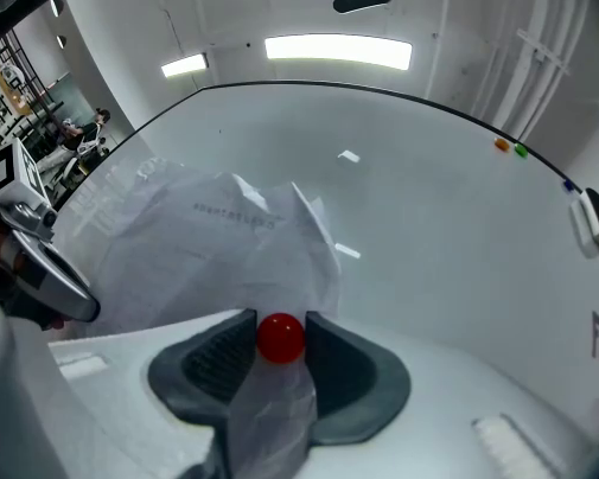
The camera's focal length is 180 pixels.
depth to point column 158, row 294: 12.4 centimeters
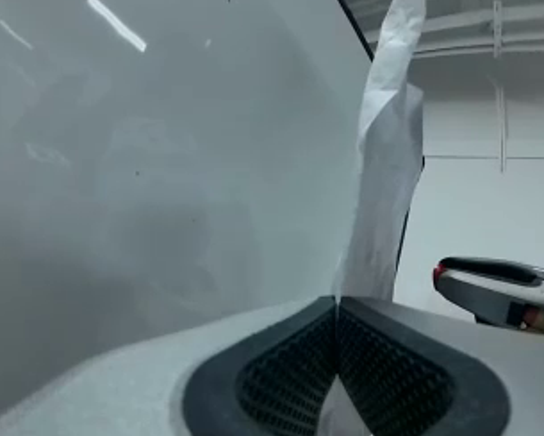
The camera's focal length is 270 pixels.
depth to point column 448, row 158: 148.2 centimeters
